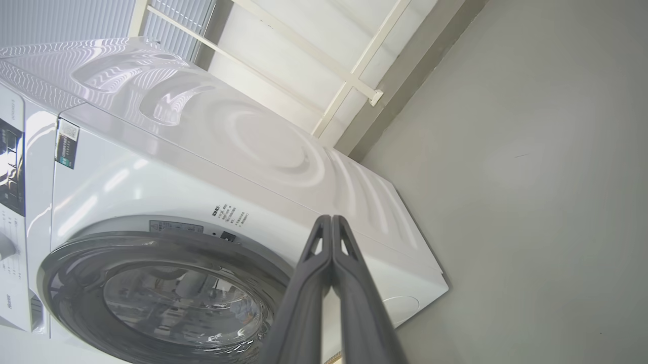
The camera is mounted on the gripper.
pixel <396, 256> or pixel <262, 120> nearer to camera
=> Pixel <396, 256>
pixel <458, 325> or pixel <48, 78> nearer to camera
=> Pixel <48, 78>
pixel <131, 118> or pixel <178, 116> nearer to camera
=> Pixel <131, 118>
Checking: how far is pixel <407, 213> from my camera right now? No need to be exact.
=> Roughly 0.61 m
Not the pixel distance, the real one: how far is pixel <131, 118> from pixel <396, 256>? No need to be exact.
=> Roughly 0.45 m
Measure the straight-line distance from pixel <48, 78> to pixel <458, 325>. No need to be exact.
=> Roughly 0.71 m
